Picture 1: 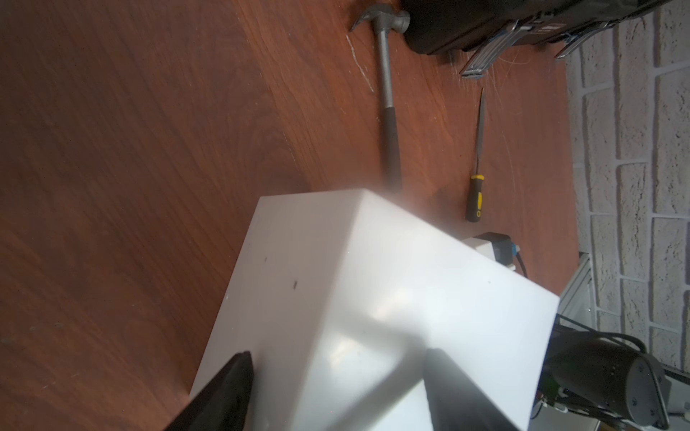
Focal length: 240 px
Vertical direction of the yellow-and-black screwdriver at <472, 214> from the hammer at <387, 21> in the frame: down
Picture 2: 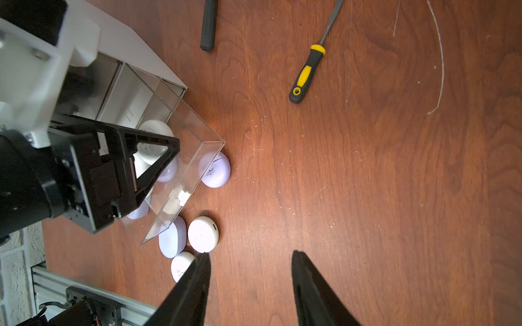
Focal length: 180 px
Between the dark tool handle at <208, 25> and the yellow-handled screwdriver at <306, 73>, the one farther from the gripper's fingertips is the dark tool handle.
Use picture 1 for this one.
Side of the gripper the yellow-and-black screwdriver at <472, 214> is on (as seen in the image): right
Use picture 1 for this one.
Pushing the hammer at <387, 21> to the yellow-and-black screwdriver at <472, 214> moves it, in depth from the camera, farther
